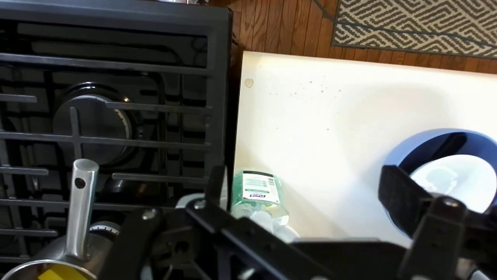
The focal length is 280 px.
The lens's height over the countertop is 0.409 m.
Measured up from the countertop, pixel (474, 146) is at 0.060 m.
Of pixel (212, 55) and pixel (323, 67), pixel (212, 55) is higher.
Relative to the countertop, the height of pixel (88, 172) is 0.139 m.
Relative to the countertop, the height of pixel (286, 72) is 0.000 m.
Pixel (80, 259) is 0.110 m above the countertop.
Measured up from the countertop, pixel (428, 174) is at 0.047 m.
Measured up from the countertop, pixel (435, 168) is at 0.054 m.
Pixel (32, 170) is 0.017 m above the countertop.
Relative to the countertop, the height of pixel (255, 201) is 0.098 m.
